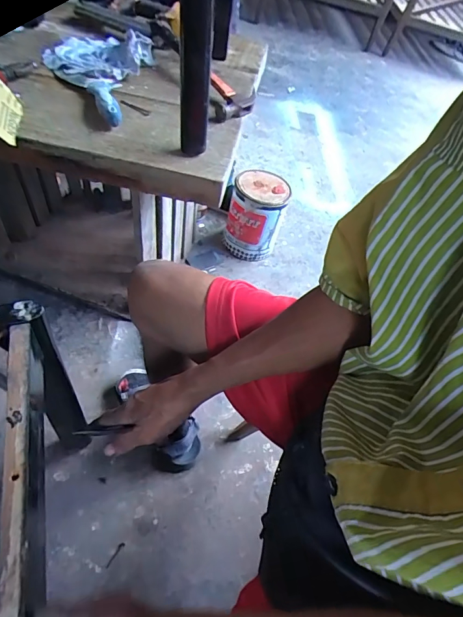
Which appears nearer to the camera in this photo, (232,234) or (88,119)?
(88,119)

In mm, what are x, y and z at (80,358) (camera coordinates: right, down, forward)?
(-348, 116, 912)

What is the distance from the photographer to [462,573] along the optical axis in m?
0.15

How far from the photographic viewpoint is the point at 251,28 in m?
1.99

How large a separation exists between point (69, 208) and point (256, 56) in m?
0.65

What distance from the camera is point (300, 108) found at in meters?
2.13

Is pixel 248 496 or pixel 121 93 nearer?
pixel 121 93

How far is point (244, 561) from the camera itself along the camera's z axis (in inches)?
28.58

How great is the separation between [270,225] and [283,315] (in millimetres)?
765

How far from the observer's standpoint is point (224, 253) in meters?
1.20

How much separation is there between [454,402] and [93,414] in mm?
787

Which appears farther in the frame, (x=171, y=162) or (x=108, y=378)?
(x=108, y=378)

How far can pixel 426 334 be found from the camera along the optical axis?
10.05 inches

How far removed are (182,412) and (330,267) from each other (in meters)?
0.20

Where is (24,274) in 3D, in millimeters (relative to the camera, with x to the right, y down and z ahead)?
(-523, -86, 1001)

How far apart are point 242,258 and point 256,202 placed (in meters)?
0.21

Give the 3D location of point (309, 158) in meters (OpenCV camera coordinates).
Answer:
(0.366, -0.710, 1.870)

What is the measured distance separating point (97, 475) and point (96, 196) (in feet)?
2.40

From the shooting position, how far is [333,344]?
36.1 cm

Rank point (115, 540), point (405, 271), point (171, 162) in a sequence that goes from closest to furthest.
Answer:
point (405, 271) < point (171, 162) < point (115, 540)

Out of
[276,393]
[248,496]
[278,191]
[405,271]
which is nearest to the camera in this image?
[405,271]

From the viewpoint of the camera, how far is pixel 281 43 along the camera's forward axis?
230.4cm

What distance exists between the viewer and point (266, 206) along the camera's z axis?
1060 mm
